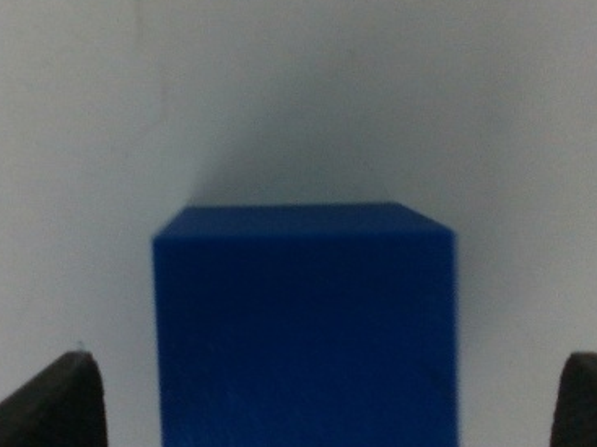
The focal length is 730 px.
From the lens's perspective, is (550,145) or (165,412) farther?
(550,145)

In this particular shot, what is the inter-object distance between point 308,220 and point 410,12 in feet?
0.182

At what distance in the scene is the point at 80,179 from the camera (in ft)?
0.540

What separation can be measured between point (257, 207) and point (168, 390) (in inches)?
2.32

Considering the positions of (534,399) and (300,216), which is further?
(534,399)

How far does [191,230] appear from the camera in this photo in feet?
0.411

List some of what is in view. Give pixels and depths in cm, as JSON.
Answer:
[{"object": "small matte dark blue cube", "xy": [306, 355], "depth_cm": 11.4}]

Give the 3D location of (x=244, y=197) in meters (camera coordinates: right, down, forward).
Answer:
(-0.012, -0.006, 0.165)

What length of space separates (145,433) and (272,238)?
0.081 meters

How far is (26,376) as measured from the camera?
0.169 m

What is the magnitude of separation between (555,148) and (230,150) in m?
0.072

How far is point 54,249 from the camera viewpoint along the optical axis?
166mm

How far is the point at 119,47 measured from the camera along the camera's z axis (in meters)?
0.161

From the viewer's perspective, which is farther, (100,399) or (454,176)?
(454,176)

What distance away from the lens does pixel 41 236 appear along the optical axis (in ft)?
0.544

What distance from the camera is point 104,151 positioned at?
0.164 m

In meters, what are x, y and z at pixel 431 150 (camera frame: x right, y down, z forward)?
(0.030, -0.016, 0.164)

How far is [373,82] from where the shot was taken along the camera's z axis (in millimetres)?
162
